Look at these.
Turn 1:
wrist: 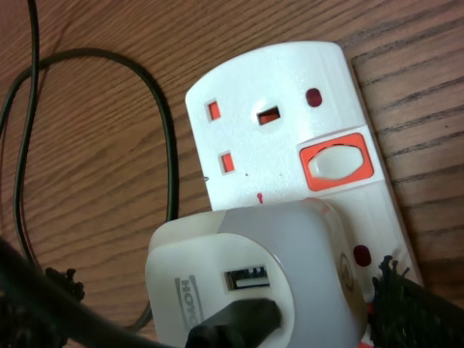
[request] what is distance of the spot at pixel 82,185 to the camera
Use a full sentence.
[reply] The spot at pixel 82,185 appears at a camera distance of 0.217 meters.
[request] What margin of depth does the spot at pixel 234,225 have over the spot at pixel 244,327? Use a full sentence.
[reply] The front-to-back separation from the spot at pixel 244,327 back to the spot at pixel 234,225 is 0.022 meters.
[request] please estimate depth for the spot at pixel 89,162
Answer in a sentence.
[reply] The distance from the camera to the spot at pixel 89,162 comes out to 0.213 meters.
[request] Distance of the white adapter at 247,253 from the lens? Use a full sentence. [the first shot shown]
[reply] The white adapter at 247,253 is at a depth of 0.085 meters.
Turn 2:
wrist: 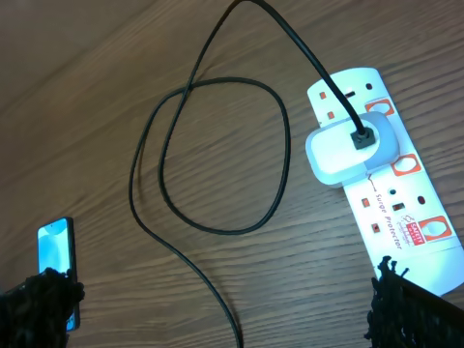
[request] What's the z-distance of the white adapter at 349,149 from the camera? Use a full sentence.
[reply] The distance from the camera to the white adapter at 349,149 is 0.252 meters.
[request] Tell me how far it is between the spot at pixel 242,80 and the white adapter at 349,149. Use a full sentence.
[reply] The estimated distance from the white adapter at 349,149 to the spot at pixel 242,80 is 0.175 meters.
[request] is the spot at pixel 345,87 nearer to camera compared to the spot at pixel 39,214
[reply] yes
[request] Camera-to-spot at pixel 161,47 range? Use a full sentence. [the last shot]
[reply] The range from the camera to the spot at pixel 161,47 is 0.454 meters.
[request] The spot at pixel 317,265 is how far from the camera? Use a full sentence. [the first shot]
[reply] From the look of it, the spot at pixel 317,265 is 0.079 meters from the camera.
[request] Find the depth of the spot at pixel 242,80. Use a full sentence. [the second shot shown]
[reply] Measured from the camera, the spot at pixel 242,80 is 0.376 meters away.
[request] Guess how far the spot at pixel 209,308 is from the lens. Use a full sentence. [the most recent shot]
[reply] The spot at pixel 209,308 is at a depth of 0.346 meters.
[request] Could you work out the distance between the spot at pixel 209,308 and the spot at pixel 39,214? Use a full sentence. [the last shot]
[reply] The actual distance between the spot at pixel 209,308 and the spot at pixel 39,214 is close to 0.352 meters.
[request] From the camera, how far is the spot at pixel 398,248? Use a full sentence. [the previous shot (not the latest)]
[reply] The depth at the spot at pixel 398,248 is 0.102 meters.
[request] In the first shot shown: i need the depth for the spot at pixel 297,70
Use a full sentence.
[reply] The spot at pixel 297,70 is at a depth of 0.112 meters.
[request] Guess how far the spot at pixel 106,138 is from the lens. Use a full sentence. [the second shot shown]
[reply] The spot at pixel 106,138 lies at roughly 0.473 meters from the camera.
